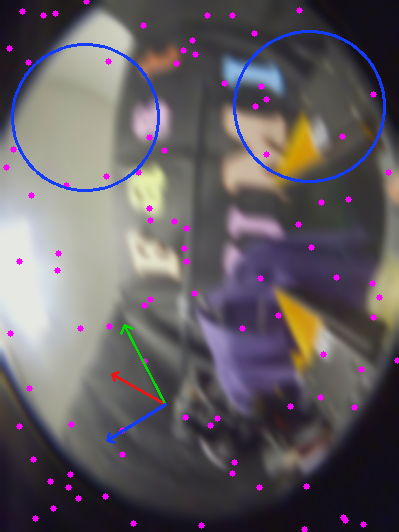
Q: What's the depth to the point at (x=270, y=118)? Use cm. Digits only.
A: 44.7
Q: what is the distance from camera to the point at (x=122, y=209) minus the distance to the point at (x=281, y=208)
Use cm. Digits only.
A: 30.1
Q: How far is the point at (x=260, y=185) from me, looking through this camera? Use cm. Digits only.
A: 58.2
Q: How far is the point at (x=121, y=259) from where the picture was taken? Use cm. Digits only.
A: 110.3
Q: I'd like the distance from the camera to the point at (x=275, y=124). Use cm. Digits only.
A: 45.6
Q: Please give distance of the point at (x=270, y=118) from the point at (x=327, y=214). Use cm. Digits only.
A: 47.5
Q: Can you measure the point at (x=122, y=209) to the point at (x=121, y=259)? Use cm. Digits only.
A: 36.0
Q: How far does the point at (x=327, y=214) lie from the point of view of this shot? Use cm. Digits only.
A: 53.4
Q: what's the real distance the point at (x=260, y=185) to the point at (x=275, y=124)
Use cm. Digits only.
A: 28.1
